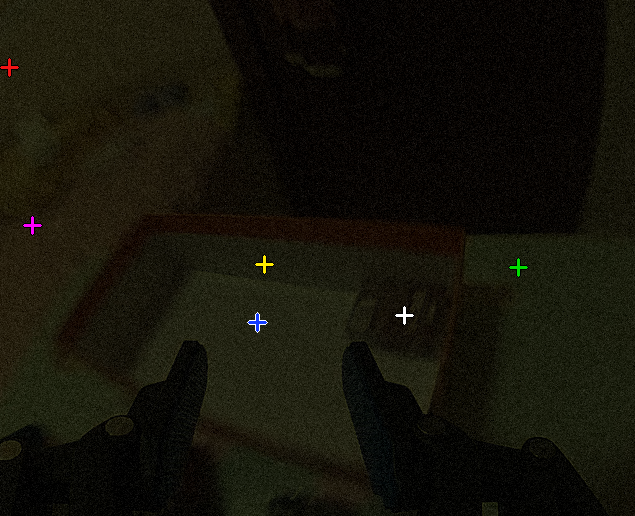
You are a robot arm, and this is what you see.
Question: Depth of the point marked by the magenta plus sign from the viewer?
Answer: about 0.720 m

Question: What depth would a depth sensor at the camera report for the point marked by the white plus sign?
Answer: about 0.218 m

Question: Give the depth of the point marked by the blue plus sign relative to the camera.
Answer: about 0.269 m

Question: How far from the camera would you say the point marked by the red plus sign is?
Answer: about 0.800 m

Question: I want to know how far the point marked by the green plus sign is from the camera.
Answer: about 0.243 m

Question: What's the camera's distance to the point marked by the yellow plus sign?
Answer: about 0.277 m

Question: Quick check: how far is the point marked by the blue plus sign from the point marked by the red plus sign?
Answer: about 1.223 m

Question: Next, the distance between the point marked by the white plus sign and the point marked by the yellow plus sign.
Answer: about 0.110 m

